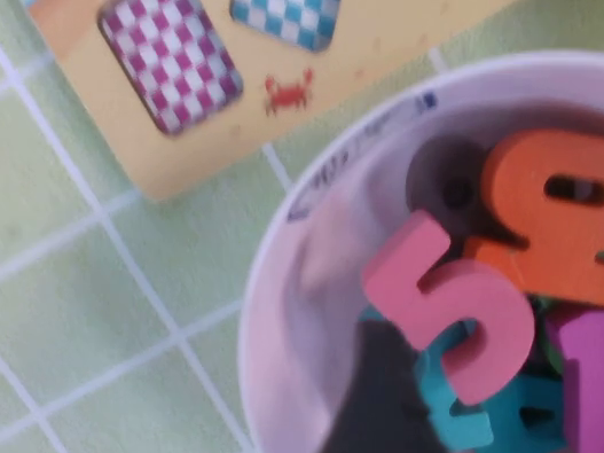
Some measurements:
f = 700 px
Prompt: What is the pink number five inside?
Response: A pale, whitish bowl.

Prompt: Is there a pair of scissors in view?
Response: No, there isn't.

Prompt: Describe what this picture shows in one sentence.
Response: A close view of a pale bowl holding colourful number-shaped pieces, next to a wooden board with checkered shapes and a small red crab on it, all on a green surface with a grid of white lines.

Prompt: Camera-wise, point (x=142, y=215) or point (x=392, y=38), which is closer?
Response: point (x=392, y=38)

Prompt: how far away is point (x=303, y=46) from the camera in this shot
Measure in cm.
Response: about 17.0cm

